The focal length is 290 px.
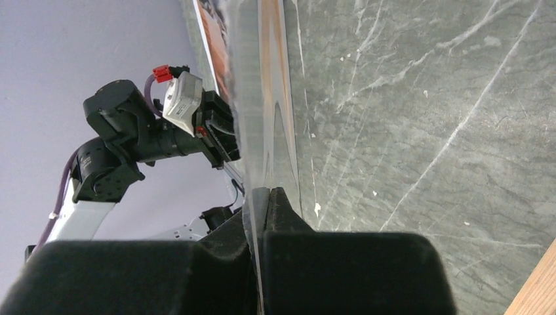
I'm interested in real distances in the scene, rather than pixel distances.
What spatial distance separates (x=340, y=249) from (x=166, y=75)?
1.127ft

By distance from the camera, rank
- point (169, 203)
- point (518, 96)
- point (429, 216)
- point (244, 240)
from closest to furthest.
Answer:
point (244, 240), point (518, 96), point (429, 216), point (169, 203)

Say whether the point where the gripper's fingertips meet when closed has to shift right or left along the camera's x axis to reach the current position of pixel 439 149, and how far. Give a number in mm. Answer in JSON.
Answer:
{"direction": "right", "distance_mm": 128}

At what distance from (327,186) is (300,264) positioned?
0.369m

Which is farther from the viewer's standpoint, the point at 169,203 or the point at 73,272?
the point at 169,203

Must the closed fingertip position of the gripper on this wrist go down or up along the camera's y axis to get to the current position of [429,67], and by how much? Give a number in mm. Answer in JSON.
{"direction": "up", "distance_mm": 82}

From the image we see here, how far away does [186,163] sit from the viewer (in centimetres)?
88.5

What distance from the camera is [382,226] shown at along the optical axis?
321mm

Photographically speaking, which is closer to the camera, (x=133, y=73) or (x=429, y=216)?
(x=429, y=216)

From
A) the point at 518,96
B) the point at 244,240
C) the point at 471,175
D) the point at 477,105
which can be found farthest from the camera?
the point at 471,175

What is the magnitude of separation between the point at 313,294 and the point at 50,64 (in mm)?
809

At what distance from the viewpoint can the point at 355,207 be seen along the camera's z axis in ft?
1.156

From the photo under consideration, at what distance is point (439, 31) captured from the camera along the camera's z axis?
187 mm

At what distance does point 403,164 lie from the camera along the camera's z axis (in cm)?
25.8

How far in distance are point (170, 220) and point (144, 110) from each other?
2.140ft

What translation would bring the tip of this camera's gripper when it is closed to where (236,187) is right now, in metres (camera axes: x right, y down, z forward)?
(-0.134, 0.074, 0.699)

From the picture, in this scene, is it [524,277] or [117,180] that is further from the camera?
[117,180]

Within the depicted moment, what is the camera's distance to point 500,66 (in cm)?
16.5

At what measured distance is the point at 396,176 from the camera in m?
0.273

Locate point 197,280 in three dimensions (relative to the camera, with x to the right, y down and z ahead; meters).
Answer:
(-0.011, 0.016, 0.036)

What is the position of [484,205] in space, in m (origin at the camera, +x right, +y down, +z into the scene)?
(0.147, 0.036, 0.205)

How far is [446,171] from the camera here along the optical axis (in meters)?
0.223

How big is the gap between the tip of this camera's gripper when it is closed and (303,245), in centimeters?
11.7

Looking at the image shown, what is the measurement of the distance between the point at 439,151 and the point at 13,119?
82.3cm

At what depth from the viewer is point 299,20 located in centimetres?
30.9

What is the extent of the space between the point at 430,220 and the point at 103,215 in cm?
43.3

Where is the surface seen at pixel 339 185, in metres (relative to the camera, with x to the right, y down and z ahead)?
(0.072, 0.037, 0.366)
